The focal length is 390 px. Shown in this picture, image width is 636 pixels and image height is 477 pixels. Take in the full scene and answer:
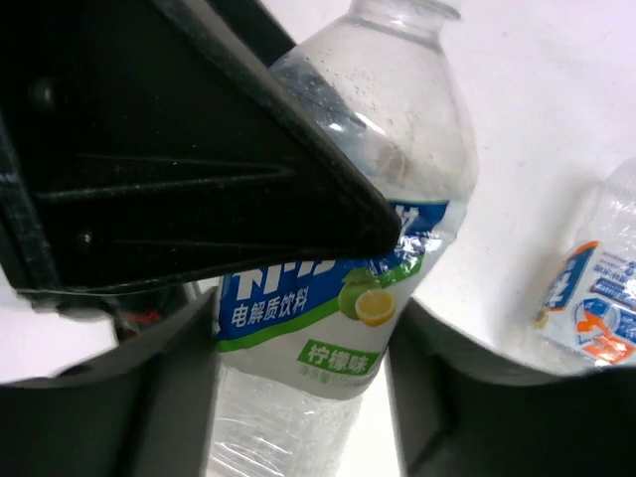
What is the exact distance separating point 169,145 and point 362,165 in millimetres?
43

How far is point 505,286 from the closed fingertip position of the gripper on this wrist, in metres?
0.234

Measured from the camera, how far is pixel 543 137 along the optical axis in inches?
13.20

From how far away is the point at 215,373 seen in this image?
0.379 ft

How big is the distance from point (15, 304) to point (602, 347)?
64.8 cm

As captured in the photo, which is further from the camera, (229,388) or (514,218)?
(514,218)

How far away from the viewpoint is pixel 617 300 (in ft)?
0.778

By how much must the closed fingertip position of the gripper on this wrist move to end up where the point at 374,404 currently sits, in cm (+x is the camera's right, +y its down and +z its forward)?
(5.2, 12.2, 18.8)

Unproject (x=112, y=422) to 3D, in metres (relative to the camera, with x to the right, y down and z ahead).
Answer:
(-0.032, 0.028, 0.060)

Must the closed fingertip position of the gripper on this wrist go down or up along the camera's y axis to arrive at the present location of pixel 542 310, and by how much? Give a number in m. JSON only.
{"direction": "down", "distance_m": 0.028}

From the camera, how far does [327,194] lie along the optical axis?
9.0cm

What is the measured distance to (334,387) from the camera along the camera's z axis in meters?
0.109

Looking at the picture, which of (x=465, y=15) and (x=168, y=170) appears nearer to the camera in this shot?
(x=168, y=170)

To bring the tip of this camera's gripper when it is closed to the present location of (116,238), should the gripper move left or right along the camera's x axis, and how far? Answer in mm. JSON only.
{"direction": "left", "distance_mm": 37}

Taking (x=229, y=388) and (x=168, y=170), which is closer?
(x=168, y=170)

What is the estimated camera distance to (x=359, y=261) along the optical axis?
0.327 ft

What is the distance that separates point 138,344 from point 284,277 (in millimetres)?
38

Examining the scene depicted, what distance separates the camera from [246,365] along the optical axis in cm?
11.3

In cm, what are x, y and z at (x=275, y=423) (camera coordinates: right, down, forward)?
(-1.4, 5.6, 12.1)

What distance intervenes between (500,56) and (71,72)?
395 mm

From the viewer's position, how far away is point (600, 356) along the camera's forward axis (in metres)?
0.233

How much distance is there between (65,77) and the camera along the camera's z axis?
6.7 cm

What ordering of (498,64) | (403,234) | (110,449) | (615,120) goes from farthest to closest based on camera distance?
(498,64) > (615,120) > (403,234) > (110,449)

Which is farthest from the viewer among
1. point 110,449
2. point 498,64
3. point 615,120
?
point 498,64

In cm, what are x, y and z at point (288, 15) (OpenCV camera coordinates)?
(-3.8, -27.5, 47.4)

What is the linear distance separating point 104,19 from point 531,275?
33.2 centimetres
